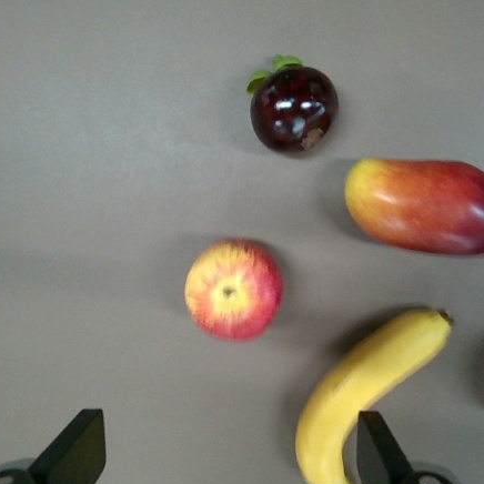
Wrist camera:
### Would moving the gripper left take it away from the banana?
yep

### The apple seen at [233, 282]: which way does the red mango-like fruit seen at [445, 208] have to move to get there, right or left?
left

### The green leaf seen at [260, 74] left or right of gripper?
right

### Is the hand placed to the left of the dark fruit seen at [294, 102]?
yep

### The direction from the apple to the green leaf in the image: down or up?
up

